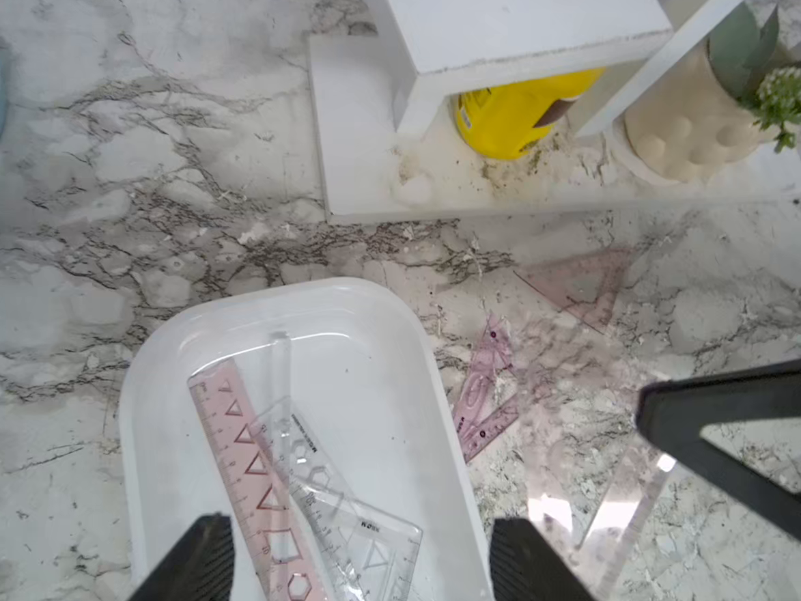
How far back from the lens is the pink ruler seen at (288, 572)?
0.271 m.
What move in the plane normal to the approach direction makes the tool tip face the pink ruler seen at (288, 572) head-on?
0.042 m left / 0.180 m down.
